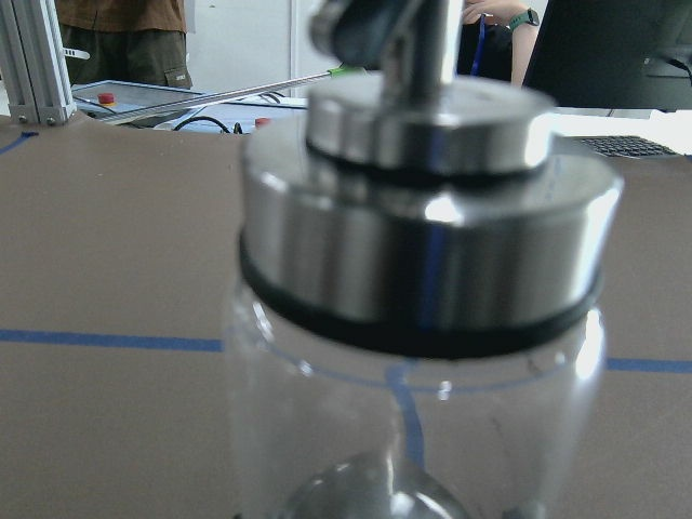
**Question:** I want to know how far the spot at (406, 143) is from the camera.
A: 4 inches
B: 11 inches
C: 7 inches
D: 5 inches
**Answer:** C

**Question:** Let me know how far beyond the spot at (370, 273) the spot at (641, 370) sits along the viewing direction.
A: 3 inches
B: 6 inches
**Answer:** A

**Question:** Work out which of the spot at (12, 320) and the spot at (590, 95) is closer to the camera.
A: the spot at (590, 95)
B: the spot at (12, 320)
**Answer:** B

